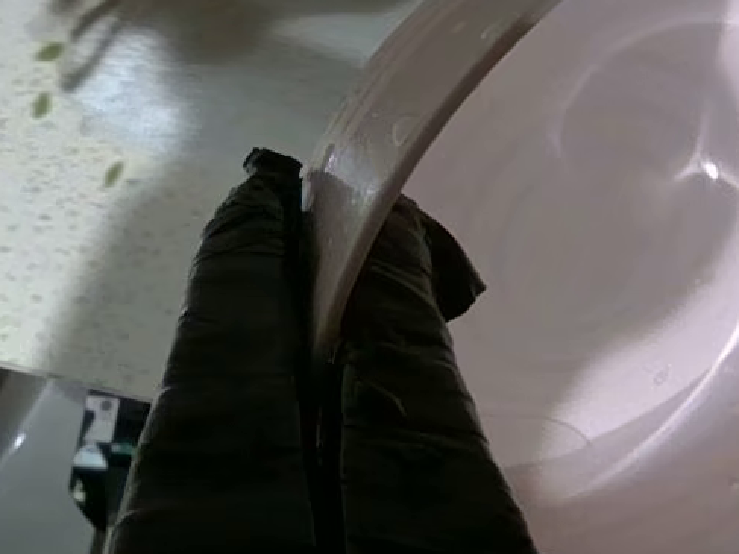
the surface at (23, 25) range from camera: 271 mm
camera proximity the surface at (427, 421) vs the surface at (733, 97): the surface at (427, 421)
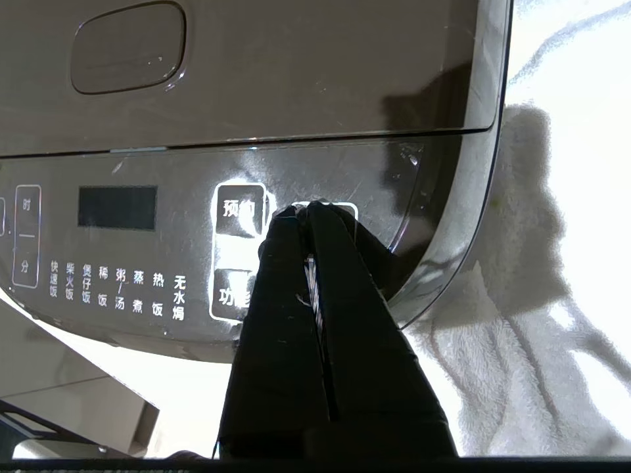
the surface at (585, 91) range from camera: 244 mm
camera proximity the surface at (449, 108) vs the surface at (152, 37): the surface at (449, 108)
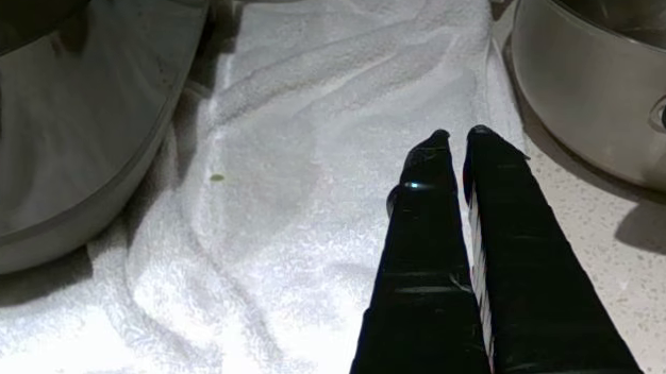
the surface at (598, 128) range from camera: 333 mm
camera proximity the surface at (527, 4) vs the surface at (33, 104): the surface at (33, 104)
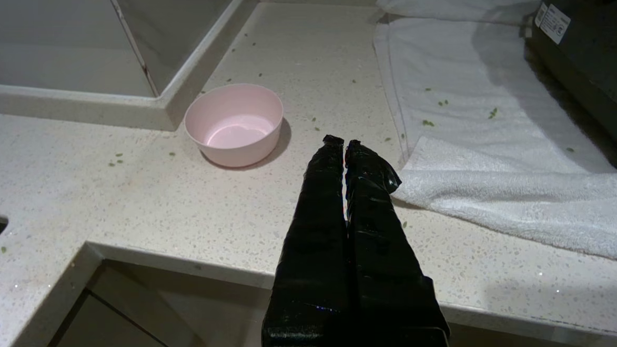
the surface at (143, 131) range from camera: 456 mm
